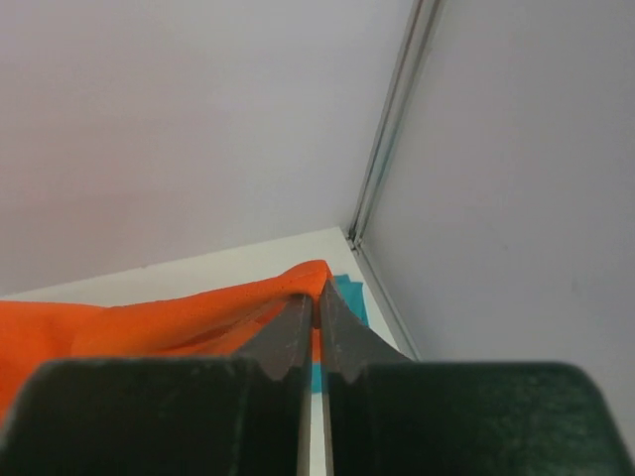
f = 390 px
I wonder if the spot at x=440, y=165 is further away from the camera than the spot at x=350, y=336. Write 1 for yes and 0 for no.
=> 1
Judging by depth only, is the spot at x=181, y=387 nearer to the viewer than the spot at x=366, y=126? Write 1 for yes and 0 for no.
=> 1
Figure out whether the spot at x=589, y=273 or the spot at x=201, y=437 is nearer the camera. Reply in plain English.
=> Going with the spot at x=201, y=437.
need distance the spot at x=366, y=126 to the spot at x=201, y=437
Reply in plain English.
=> That's roughly 27.2 inches.
